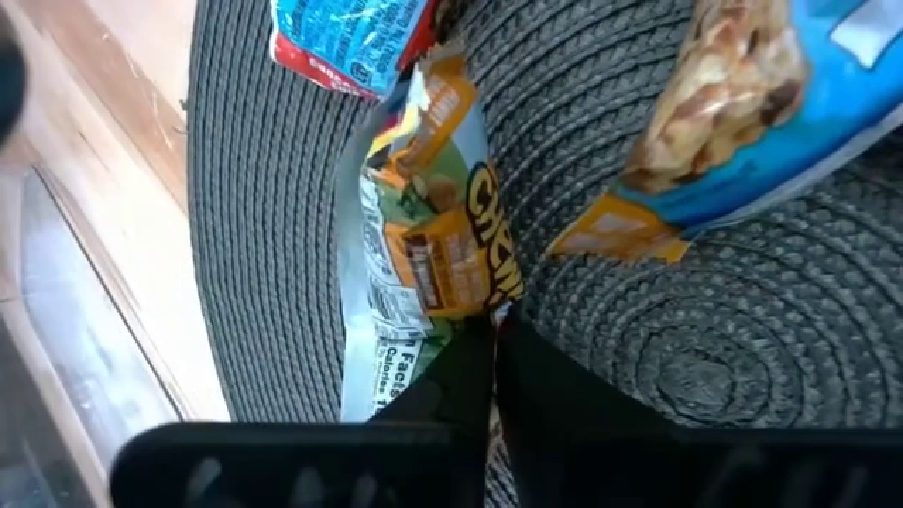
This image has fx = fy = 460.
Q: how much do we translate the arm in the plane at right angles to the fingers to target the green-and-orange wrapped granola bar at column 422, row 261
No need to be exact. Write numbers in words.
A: Left: sixteen millimetres, then up: twenty-five millimetres.
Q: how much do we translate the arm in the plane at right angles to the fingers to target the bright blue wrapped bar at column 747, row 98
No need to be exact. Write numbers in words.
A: Right: twenty-one millimetres, then up: fifty-five millimetres.
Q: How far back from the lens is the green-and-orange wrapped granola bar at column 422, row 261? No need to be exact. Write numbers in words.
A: Eighty-seven millimetres.
